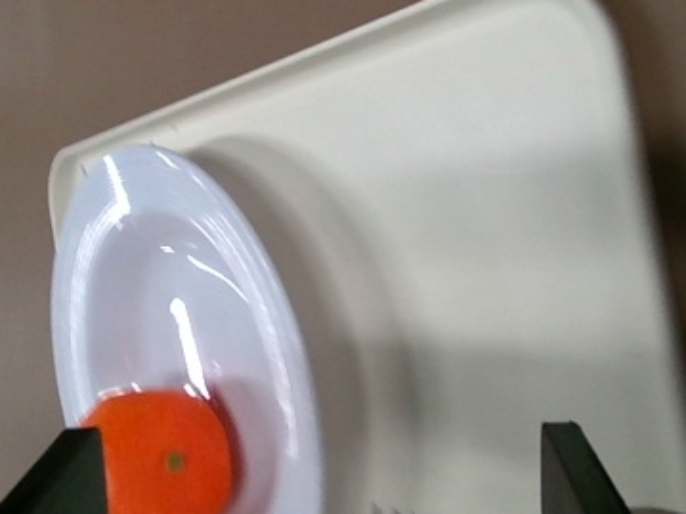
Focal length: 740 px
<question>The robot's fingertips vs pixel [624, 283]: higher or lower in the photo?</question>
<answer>lower</answer>
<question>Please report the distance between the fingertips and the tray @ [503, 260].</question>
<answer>10 cm</answer>
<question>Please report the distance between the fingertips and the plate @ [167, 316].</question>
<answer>23 cm</answer>
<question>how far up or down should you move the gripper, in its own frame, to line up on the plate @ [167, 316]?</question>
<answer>down by 4 cm</answer>
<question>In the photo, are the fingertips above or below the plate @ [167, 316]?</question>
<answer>below</answer>
